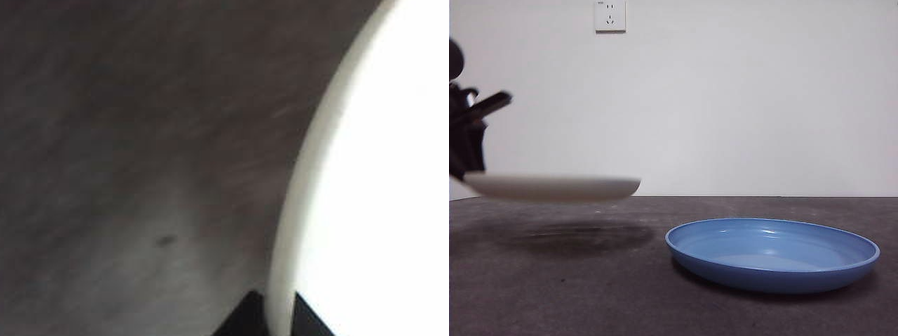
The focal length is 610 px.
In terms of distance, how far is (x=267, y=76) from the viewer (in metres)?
0.171

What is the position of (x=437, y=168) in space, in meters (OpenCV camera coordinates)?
(0.055, 0.000, 0.156)

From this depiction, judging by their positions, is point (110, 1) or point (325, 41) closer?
point (110, 1)

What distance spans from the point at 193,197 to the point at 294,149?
0.034 meters

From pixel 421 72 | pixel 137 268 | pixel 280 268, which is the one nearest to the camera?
pixel 280 268

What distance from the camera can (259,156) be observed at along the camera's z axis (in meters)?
0.176

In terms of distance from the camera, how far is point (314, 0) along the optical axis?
0.172 meters

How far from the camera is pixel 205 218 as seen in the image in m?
0.173

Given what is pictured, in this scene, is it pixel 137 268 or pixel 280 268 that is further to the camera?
pixel 137 268

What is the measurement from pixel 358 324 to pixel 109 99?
0.272 feet

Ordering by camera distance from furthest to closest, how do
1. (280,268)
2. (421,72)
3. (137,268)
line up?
(137,268) > (421,72) > (280,268)

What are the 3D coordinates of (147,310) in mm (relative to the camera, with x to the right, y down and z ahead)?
(-21, 39, 172)

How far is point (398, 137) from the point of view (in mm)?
147

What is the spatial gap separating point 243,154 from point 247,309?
0.067 m

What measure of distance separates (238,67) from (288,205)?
5.4 cm

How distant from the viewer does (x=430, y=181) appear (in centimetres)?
15.6

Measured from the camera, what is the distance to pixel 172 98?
16.2 cm

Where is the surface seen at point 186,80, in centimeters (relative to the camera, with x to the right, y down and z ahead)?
(-1.0, -2.3, 16.2)

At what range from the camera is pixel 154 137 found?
0.532 feet

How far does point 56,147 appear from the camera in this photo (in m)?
0.153

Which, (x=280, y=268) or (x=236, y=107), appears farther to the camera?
(x=236, y=107)

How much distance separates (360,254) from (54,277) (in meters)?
0.077
